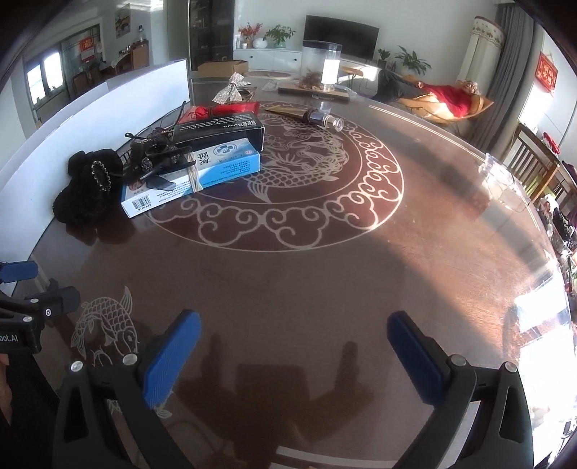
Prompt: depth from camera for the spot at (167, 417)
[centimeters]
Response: 9.2 cm.

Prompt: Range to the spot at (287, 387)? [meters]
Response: 0.115 m.

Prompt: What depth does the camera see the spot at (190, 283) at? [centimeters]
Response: 14.7 cm.

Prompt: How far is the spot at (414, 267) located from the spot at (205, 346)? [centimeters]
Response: 17.3 cm.

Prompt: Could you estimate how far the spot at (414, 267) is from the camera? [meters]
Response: 0.171 m.

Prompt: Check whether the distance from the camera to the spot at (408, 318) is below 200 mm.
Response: Yes.

